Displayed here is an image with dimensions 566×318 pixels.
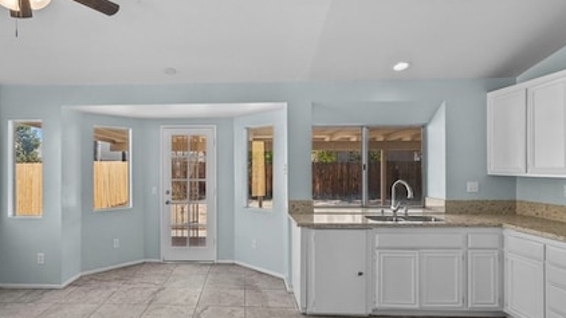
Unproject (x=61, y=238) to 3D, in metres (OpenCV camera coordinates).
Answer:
(-2.56, 0.91, 3.92)

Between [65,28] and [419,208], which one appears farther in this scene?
[419,208]

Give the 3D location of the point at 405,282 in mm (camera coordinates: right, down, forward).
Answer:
(1103, 1147, 3616)

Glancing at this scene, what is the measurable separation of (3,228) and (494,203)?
18.0 ft

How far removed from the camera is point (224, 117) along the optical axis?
16.8 feet

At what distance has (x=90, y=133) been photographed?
453cm

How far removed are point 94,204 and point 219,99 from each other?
2203 mm

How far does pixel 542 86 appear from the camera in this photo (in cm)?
361

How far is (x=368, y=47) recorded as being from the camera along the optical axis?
364 centimetres

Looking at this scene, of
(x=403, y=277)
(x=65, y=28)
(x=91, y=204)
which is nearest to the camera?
(x=65, y=28)

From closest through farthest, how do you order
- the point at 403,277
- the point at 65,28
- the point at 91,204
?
the point at 65,28
the point at 403,277
the point at 91,204

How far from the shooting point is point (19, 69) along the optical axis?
357 centimetres

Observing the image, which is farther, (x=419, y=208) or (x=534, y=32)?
(x=419, y=208)

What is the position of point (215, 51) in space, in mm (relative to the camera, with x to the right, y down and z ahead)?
(-672, -1032, 3549)

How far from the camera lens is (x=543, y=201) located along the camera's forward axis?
158 inches

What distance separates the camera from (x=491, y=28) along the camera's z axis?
3.50 metres

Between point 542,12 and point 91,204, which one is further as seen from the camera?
point 91,204

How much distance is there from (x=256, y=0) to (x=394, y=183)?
2.51 meters

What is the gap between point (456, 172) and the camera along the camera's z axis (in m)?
4.35

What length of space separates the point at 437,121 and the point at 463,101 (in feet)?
1.03

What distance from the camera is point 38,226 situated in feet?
12.8

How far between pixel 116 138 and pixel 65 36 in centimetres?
194

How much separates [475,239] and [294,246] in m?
1.65
